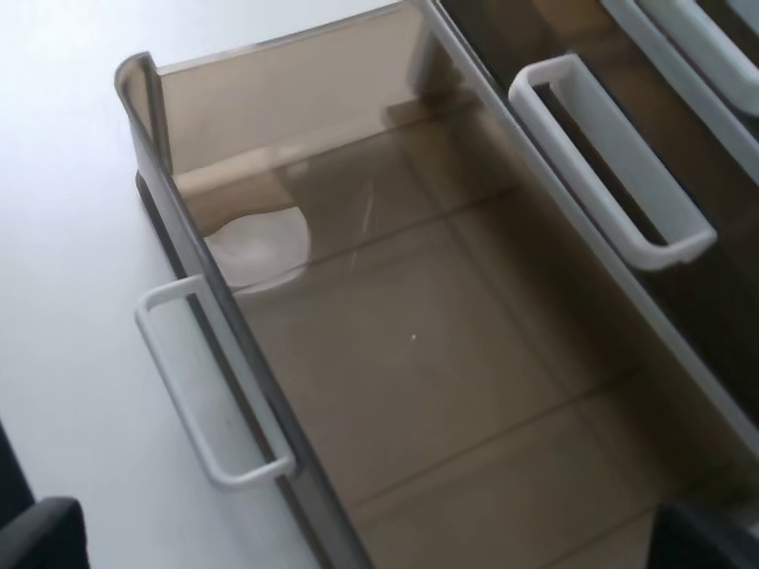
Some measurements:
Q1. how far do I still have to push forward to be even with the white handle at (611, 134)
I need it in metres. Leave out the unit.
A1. 0.228

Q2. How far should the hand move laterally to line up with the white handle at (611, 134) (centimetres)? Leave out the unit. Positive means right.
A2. 11.4

